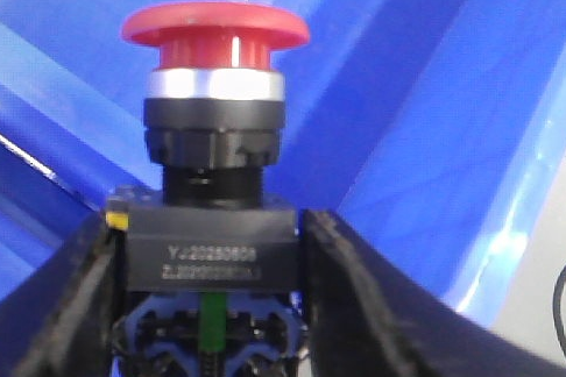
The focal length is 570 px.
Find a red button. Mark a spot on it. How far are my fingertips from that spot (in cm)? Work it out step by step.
Where the fingertips would meet: pixel (206, 286), depth ≈ 11.6 cm
Red button: pixel (205, 35), depth ≈ 10.9 cm
Forward = object depth - fingertip depth = 10.9 - 11.6 = -0.7 cm
Right of the fingertips ≈ 0.0 cm
Down from the fingertips ≈ -5.0 cm
Straight-line distance = sqrt(forward^2 + right^2 + down^2) = sqrt((-0.7)^2 + 0.0^2 + (-5.0)^2) = 5.0 cm
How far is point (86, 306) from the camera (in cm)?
8.4
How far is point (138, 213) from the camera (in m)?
0.105
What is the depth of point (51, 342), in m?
0.068
